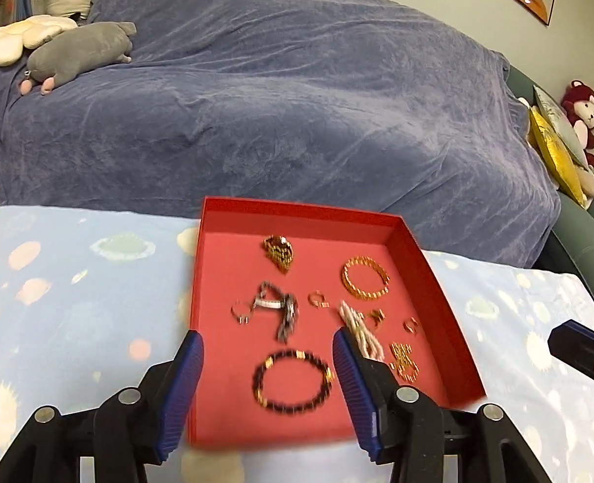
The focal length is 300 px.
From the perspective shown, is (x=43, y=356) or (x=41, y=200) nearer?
(x=43, y=356)

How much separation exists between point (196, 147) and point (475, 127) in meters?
1.065

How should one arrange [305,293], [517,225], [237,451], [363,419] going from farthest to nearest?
[517,225], [305,293], [237,451], [363,419]

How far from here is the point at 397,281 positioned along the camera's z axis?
13.92 inches

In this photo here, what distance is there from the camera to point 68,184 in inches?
27.71

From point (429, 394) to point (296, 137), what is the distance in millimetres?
655

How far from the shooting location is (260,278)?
1.010 feet

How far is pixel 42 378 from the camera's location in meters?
0.166

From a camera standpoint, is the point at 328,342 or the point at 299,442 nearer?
the point at 299,442

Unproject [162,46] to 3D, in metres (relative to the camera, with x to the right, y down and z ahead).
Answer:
(-0.498, -0.778, 0.926)

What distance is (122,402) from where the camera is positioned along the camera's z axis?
0.063 meters

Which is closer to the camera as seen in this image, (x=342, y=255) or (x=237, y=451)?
(x=237, y=451)

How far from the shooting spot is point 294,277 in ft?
1.053

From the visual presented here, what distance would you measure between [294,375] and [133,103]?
76.3 cm

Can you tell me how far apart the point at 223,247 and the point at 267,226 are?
56 mm

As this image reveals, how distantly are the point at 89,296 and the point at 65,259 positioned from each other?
66mm

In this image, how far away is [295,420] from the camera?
0.681 ft

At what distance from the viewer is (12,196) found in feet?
2.210

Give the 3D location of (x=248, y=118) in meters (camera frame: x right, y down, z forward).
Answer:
(-0.116, -0.308, 0.712)

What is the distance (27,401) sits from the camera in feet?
0.478

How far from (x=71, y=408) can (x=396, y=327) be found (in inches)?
12.44

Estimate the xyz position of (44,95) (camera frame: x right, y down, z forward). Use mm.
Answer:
(-741, -465, 600)

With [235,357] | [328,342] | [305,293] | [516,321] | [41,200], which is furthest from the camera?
[41,200]
